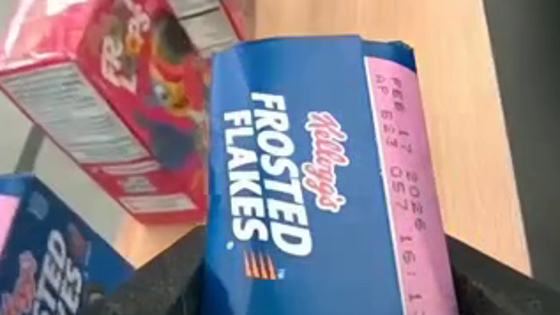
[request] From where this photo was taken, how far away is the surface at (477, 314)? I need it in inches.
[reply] 3.2 in.
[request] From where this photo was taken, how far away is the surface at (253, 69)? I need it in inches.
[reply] 4.1 in.
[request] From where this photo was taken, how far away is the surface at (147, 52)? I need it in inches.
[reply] 9.5 in.
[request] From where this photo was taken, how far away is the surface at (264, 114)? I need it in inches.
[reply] 3.9 in.
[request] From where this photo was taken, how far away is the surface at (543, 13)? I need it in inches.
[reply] 19.4 in.
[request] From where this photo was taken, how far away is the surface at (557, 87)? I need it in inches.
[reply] 17.6 in.
